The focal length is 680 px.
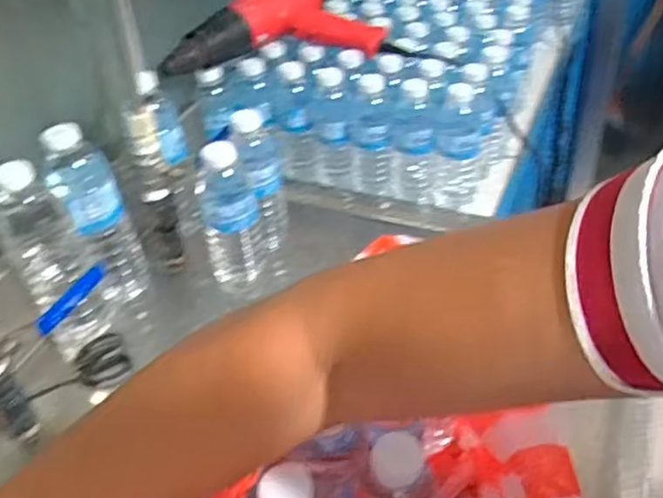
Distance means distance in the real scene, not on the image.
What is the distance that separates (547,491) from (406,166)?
0.52m

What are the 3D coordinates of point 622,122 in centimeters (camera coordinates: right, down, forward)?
(96.3, -41.7, 220.9)

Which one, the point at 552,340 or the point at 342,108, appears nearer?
the point at 552,340

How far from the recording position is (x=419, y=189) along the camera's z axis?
89.7cm

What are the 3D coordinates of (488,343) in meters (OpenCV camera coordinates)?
(0.063, 0.038, 0.272)

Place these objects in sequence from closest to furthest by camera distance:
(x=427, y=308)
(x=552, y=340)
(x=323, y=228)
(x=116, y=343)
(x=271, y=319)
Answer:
(x=552, y=340), (x=427, y=308), (x=271, y=319), (x=116, y=343), (x=323, y=228)

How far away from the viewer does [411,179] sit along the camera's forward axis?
0.89 metres

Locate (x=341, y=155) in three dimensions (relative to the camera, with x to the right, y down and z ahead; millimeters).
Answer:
(13, -126, 904)

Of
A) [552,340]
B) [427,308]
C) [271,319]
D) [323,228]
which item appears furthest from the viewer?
[323,228]

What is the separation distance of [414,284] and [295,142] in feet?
2.16

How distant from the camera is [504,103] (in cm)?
90.8

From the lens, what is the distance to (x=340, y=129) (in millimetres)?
903

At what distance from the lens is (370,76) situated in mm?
858

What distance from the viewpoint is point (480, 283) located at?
10.60 inches

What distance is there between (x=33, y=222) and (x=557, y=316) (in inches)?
20.46

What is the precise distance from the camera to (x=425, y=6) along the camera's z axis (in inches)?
40.67

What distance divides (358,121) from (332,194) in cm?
10.5

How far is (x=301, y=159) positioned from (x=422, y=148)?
167 mm

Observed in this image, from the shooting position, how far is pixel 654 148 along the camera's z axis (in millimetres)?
2265

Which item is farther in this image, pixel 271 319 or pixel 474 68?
pixel 474 68

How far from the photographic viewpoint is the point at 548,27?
130.4 centimetres

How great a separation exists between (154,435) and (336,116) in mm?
644
